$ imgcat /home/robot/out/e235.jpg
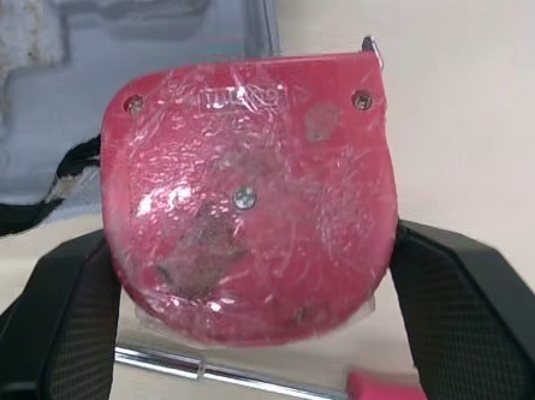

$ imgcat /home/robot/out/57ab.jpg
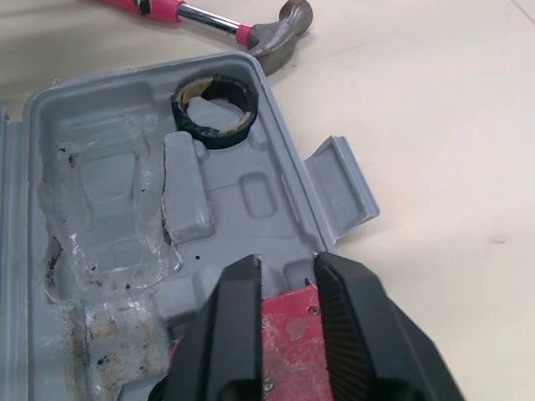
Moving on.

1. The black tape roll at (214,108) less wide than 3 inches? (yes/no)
Yes
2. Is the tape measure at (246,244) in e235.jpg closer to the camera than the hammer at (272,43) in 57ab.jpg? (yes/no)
Yes
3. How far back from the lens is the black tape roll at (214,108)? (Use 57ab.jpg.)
7.8 inches
